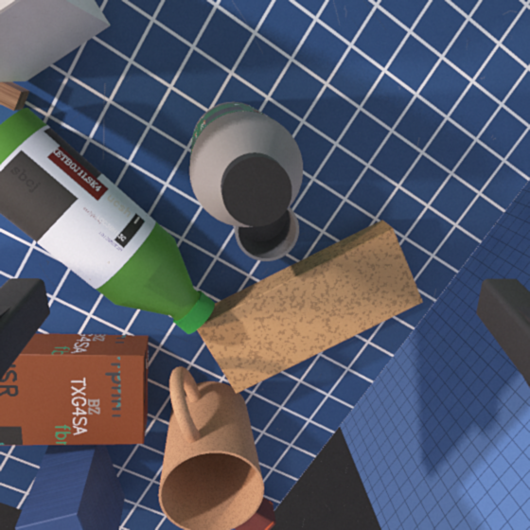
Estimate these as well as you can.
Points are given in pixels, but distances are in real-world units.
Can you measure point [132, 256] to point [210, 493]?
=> 0.20 m
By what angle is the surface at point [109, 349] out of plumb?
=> 0°
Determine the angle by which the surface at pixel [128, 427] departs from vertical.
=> 90°
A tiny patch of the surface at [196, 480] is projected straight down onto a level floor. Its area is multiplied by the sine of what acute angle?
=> 3°
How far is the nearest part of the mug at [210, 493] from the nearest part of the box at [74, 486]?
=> 0.06 m
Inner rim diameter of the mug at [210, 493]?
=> 0.07 m
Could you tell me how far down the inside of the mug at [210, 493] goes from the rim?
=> 0.08 m
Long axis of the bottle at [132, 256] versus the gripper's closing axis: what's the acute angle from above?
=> 46°
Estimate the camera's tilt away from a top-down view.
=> 21°
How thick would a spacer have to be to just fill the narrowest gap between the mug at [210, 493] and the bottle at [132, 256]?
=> 0.03 m
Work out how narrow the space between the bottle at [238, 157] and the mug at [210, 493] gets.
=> 0.13 m
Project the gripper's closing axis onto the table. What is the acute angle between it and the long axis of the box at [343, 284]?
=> 26°
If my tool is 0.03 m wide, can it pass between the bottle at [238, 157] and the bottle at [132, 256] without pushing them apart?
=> Yes
